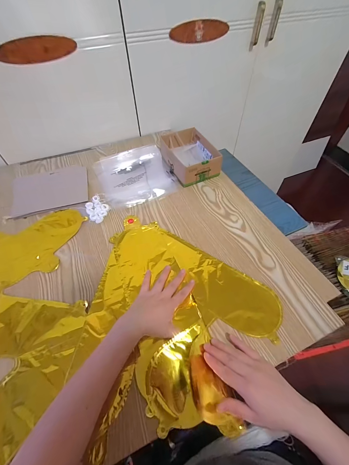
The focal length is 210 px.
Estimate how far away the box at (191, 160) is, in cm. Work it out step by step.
Endpoints: (165, 166), (216, 149)
Real size ≈ 16.5 cm
Size in the image = sqrt((216 - 165)^2 + (166 - 149)^2) = 54 px
Distance = focal length * real size / size in the image = 210 * 16.5 / 54 = 64.2 cm
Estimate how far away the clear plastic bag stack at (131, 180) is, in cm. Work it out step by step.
Endpoints: (104, 198), (171, 175)
Real size ≈ 22.1 cm
Size in the image = sqrt((171 - 104)^2 + (198 - 175)^2) = 71 px
Distance = focal length * real size / size in the image = 210 * 22.1 / 71 = 65.4 cm
